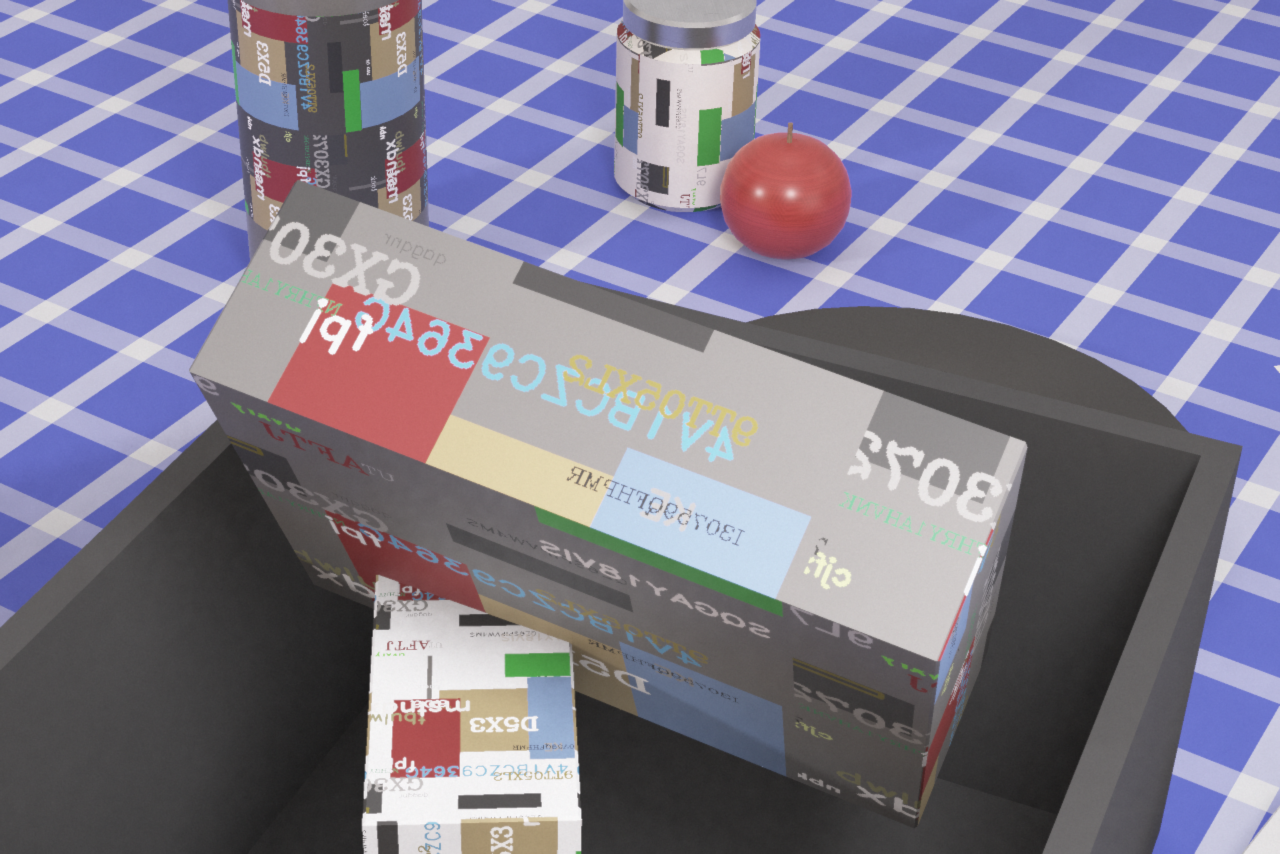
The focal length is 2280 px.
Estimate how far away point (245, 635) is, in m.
0.754
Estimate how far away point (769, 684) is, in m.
0.612
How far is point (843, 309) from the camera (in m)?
1.077
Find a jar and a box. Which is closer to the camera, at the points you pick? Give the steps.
Jar: at (683, 98), depth ≈ 113.6 cm
Box: at (622, 492), depth ≈ 56.2 cm
Compare the depths: 56.2 < 113.6
Closer to the camera: box
